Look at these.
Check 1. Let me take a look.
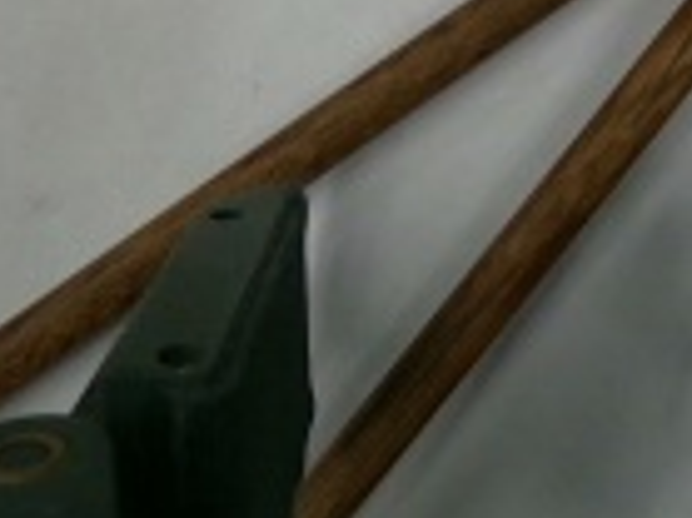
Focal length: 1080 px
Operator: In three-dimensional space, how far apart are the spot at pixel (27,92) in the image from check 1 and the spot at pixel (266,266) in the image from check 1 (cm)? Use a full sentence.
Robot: The Euclidean distance from the spot at pixel (27,92) in the image from check 1 to the spot at pixel (266,266) in the image from check 1 measures 4.9 centimeters.
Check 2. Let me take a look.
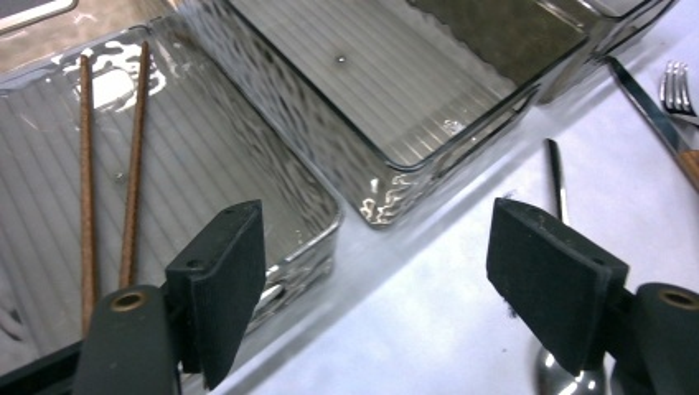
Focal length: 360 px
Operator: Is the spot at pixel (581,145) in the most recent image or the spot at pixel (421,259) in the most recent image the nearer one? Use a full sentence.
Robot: When the spot at pixel (581,145) in the most recent image and the spot at pixel (421,259) in the most recent image are compared by distance to the camera, the closer is the spot at pixel (421,259) in the most recent image.
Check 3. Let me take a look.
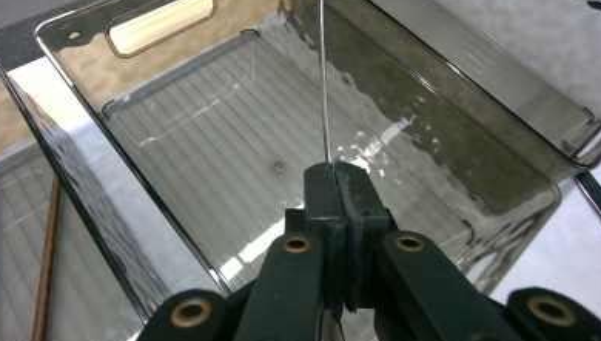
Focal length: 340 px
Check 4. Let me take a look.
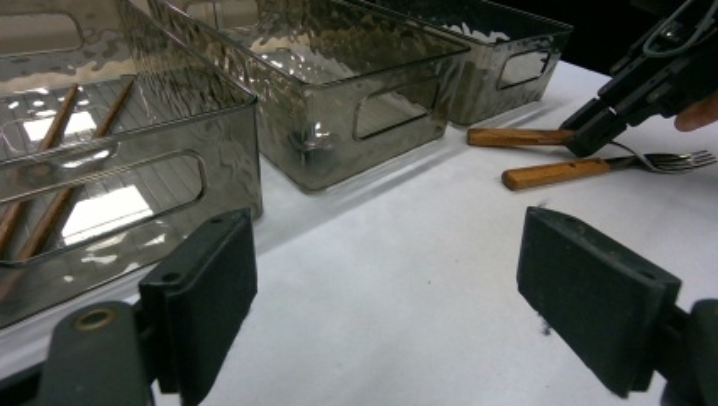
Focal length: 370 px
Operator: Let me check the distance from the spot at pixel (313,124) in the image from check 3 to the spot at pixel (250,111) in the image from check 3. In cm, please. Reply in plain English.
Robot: Straight-line distance, the spot at pixel (313,124) in the image from check 3 to the spot at pixel (250,111) in the image from check 3: 5.1 centimeters.
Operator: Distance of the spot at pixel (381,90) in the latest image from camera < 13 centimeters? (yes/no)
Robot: No
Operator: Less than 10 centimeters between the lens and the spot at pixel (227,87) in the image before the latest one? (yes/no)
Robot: No
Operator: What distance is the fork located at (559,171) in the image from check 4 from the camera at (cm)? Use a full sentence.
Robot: The camera depth at the fork located at (559,171) in the image from check 4 is 28.1 centimeters.
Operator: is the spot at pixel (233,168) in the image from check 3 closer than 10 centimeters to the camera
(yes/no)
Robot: No
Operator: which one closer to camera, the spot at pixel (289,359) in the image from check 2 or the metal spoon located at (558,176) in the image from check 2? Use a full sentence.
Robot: Of the spot at pixel (289,359) in the image from check 2 and the metal spoon located at (558,176) in the image from check 2, the one in front from the camera's view is the spot at pixel (289,359) in the image from check 2.
